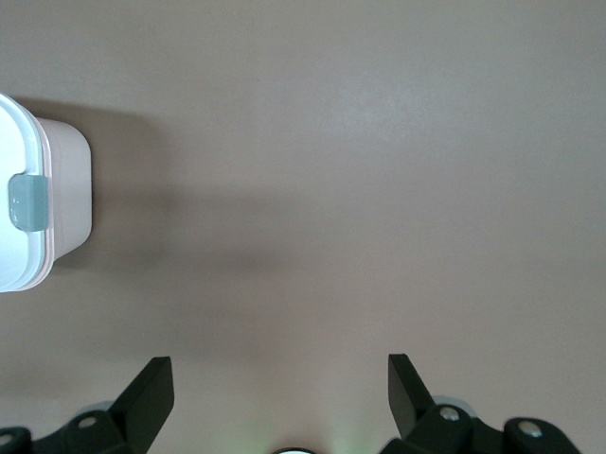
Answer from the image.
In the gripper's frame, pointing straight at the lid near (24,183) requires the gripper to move up.
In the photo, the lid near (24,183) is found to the left of the gripper.
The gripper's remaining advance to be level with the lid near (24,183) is 26.4 centimeters.
